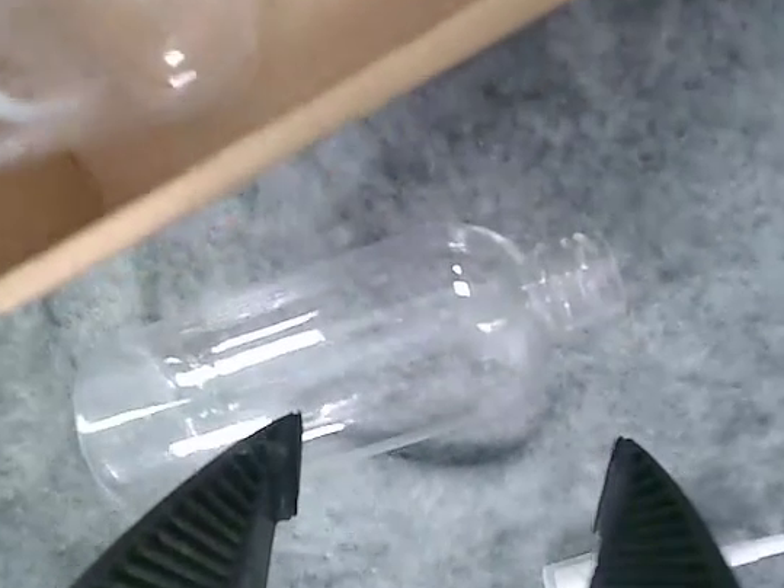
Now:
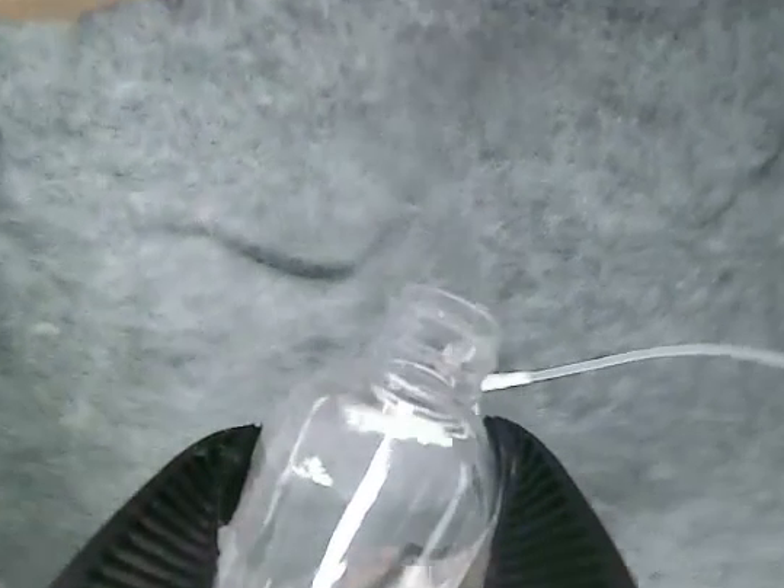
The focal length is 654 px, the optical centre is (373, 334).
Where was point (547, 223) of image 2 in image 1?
[777, 342]
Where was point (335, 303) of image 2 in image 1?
[511, 489]
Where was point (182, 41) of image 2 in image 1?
[275, 236]
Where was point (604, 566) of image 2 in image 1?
on the gripper
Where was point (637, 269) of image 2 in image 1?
out of view
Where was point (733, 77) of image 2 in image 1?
out of view
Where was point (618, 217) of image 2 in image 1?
out of view
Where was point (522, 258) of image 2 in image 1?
[751, 391]
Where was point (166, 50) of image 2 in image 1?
[258, 250]
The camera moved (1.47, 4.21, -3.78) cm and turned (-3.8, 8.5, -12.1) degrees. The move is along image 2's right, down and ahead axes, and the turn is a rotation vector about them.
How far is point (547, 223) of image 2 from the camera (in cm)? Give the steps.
Match in image 1: (777, 342)
Lens distortion: small
Corrected for the turn = (777, 342) rotated by (3.8, -8.5, 12.1) degrees = (648, 368)
Disparity in y = 368 − 223 = 145 px
Pixels from centre = 368 − 334 = 34 px
Depth = (focal length × move down − pixels from centre × move ahead) ÷ disparity = (654 × 4.21 − 34 × (-3.78)) ÷ 145 = (2753.34 − (-128.52)) ÷ 145 = 2881.86 ÷ 145 = 19.9 cm
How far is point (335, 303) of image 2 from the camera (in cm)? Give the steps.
Match in image 1: (511, 489)
Lens distortion: small
Corrected for the turn = (511, 489) rotated by (3.8, -8.5, 12.1) degrees = (382, 456)
Disparity in y = 456 − 303 = 153 px
Pixels from centre = 456 − 334 = 122 px
Depth = (focal length × move down − pixels from centre × move ahead) ÷ disparity = (654 × 4.21 − 122 × (-3.78)) ÷ 153 = (2753.34 − (-461.16)) ÷ 153 = 3214.5 ÷ 153 = 21.0 cm
